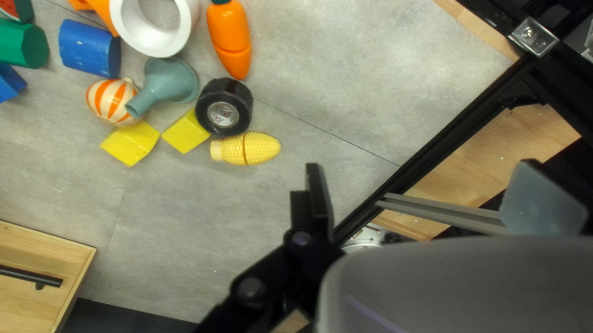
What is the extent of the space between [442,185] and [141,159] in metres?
0.387

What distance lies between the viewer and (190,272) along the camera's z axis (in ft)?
2.004

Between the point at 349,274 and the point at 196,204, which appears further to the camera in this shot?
the point at 196,204

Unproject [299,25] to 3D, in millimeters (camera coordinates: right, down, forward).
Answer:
(5, -130, 302)

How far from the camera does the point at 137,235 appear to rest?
533 millimetres

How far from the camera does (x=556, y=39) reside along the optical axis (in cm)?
28.4

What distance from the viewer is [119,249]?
0.562 m

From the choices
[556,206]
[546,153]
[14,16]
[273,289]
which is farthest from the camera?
[546,153]

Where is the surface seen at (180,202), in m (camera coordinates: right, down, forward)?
(-0.162, 0.048, 0.476)

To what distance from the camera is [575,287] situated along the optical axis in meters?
0.069

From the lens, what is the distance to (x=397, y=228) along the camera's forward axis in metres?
0.490

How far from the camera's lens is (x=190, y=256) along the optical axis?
0.573 metres

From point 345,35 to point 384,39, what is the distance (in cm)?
3.7

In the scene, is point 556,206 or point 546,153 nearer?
point 556,206

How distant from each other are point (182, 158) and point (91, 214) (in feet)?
0.660

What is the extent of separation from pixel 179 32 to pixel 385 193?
0.998 feet

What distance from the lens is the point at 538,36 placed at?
29.2cm

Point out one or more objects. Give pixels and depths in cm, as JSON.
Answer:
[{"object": "striped ball", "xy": [112, 100], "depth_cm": 30.9}, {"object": "black tape roll", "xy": [224, 107], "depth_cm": 32.8}, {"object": "toy corn", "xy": [245, 148], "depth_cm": 36.2}]
